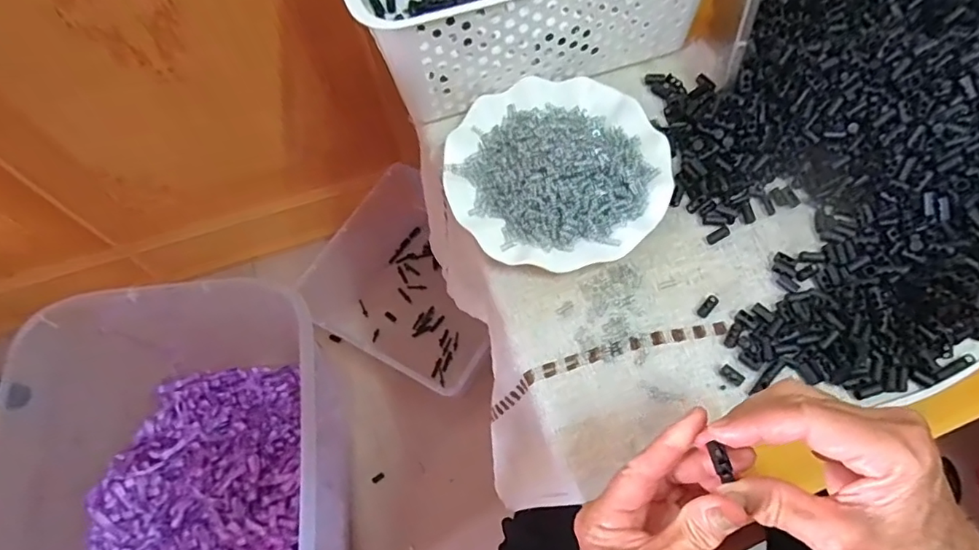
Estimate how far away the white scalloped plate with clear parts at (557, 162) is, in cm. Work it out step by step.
Edges: (441, 177), (673, 177)
Actual size ≈ 18.9 cm
Apparent size = 673 - 441 = 232 px
Focal length ≈ 550 px
Depth = focal length × actual size / apparent size = 550 × 18.9 / 232 = 44.8 cm
